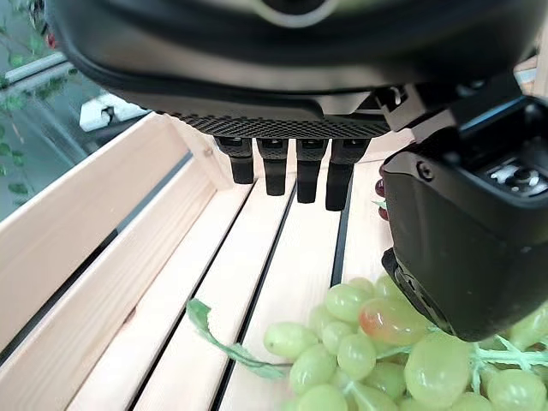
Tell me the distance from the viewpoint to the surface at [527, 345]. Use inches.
roughly 5.2 inches
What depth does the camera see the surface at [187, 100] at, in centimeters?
roughly 5.8 centimeters
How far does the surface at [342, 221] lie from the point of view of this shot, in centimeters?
roughly 25.4 centimeters
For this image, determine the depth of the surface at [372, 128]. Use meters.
roughly 0.076 meters
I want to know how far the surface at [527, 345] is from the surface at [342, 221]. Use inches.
roughly 6.0 inches
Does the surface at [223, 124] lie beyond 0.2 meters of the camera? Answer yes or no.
no
